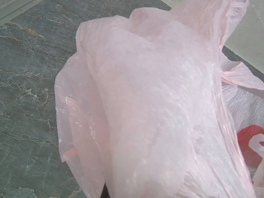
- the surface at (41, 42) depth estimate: 28.6 cm.
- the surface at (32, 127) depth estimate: 22.3 cm.
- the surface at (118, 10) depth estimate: 41.7 cm.
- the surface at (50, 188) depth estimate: 20.3 cm.
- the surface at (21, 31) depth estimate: 27.8 cm.
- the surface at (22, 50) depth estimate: 26.4 cm.
